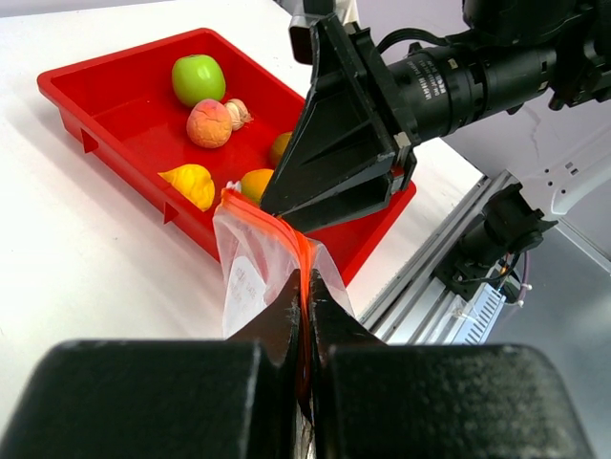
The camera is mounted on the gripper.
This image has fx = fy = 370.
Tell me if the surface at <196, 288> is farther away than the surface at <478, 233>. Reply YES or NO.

NO

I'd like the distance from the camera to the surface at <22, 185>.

~43.1 cm

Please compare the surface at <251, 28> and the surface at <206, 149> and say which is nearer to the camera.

The surface at <206, 149>

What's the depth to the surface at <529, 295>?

~61.9 cm

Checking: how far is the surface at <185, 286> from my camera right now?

~43.0 cm

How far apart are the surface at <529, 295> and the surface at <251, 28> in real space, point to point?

~75.9 cm

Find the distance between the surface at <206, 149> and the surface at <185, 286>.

~22.3 cm

